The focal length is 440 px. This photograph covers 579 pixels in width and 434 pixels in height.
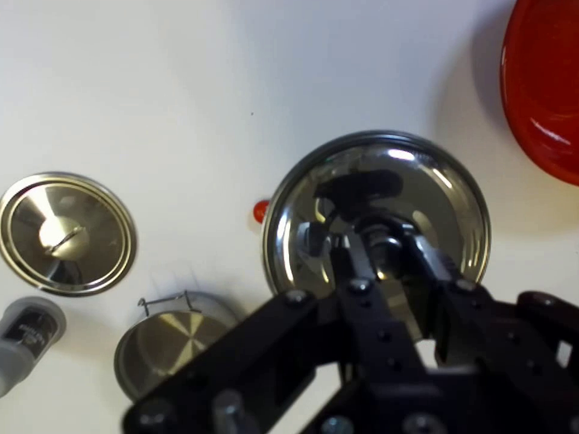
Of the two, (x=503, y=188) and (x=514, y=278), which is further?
(x=514, y=278)

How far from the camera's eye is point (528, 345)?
9.5 centimetres

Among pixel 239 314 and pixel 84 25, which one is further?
pixel 239 314

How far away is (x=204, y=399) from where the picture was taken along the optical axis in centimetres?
8.5

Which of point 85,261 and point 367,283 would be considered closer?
point 367,283

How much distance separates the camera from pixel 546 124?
11.56 inches

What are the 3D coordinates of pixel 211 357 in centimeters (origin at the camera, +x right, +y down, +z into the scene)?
(-1.7, 3.0, 9.6)

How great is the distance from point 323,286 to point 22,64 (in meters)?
0.25

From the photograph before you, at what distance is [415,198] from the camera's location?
173 mm

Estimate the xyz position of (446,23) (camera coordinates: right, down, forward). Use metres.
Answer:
(0.100, -0.124, 0.281)

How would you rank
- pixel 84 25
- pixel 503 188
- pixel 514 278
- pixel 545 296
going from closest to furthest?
pixel 545 296
pixel 84 25
pixel 503 188
pixel 514 278

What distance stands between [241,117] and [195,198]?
2.67 inches

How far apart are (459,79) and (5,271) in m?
0.35

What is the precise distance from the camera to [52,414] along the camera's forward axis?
0.39 metres

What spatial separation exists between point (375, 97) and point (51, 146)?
22.2cm

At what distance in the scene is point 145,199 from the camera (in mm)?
321

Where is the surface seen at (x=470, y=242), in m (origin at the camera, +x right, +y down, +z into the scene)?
(0.073, 0.010, 0.177)

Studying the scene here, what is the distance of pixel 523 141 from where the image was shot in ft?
0.81

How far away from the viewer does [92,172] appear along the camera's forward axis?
0.31 metres

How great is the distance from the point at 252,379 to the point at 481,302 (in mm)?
67

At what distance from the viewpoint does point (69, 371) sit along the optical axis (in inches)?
14.63

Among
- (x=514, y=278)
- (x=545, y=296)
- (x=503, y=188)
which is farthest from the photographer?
(x=514, y=278)
